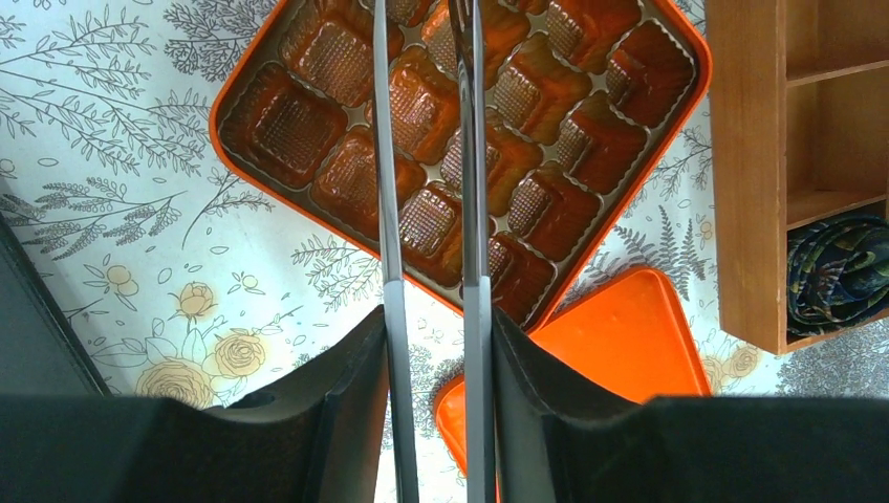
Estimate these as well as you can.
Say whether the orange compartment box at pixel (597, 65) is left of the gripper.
No

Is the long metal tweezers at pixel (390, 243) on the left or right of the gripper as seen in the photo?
Left

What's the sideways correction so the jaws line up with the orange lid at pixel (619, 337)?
Right by 12.3 cm

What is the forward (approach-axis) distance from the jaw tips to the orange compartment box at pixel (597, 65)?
13.9 cm

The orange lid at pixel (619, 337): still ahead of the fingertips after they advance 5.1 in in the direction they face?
No

